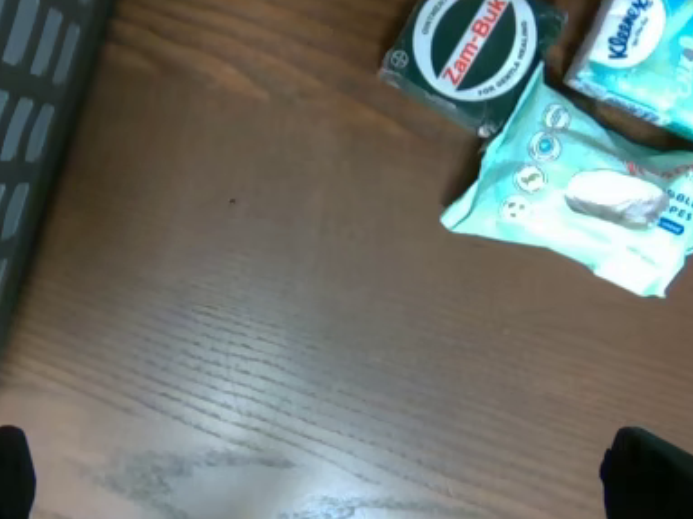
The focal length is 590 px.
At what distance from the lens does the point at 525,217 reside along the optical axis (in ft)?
0.93

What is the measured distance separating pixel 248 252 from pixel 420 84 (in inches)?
4.67

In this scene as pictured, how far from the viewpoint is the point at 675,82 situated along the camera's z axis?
10.59 inches

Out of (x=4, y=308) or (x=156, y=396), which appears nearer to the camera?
(x=4, y=308)

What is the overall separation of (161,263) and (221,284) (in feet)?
0.11

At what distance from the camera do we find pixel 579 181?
0.28 metres

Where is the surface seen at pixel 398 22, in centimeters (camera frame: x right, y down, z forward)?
(2.6, -11.8, 29.3)

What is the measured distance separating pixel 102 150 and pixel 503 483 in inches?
10.78

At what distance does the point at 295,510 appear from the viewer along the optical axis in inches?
12.45

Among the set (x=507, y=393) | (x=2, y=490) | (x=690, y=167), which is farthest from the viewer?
(x=507, y=393)

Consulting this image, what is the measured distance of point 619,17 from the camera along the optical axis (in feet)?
0.87

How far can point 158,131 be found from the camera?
0.30 m

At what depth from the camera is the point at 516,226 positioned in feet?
0.94

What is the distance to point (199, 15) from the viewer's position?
292 millimetres

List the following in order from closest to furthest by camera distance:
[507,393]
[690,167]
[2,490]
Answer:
1. [2,490]
2. [690,167]
3. [507,393]

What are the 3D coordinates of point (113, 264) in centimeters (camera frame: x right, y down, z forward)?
(-12.4, 0.3, 30.4)

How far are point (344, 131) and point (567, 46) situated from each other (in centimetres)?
11.7

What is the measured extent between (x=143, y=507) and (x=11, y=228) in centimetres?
16.8

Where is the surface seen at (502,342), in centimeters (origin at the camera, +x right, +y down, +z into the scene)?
(8.0, 4.3, 30.8)

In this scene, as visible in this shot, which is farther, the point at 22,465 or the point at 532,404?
the point at 532,404

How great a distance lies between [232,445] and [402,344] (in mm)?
106

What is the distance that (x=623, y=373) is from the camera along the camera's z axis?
0.31m

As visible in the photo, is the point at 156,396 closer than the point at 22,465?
No
